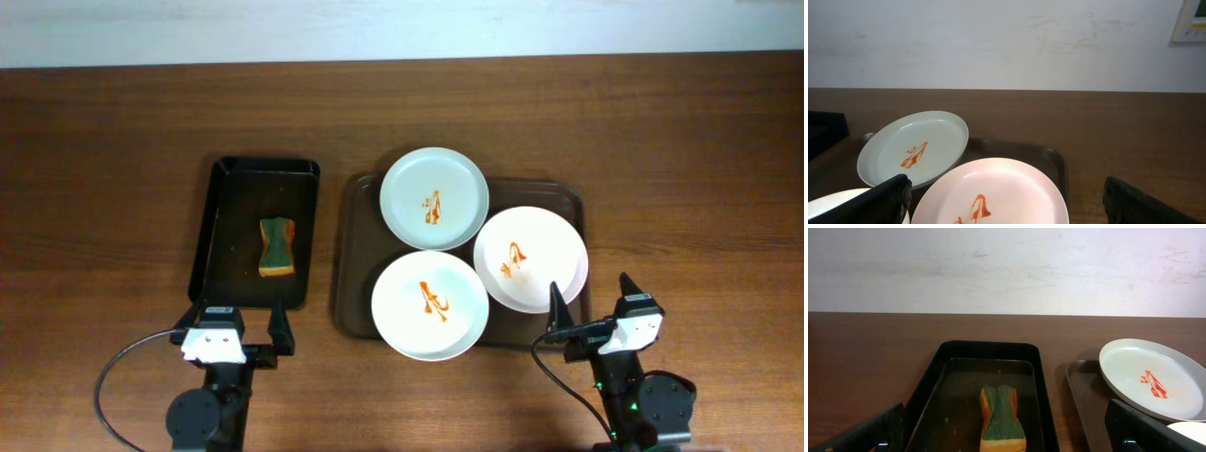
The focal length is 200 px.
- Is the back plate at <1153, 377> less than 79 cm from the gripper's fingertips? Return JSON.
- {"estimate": true}
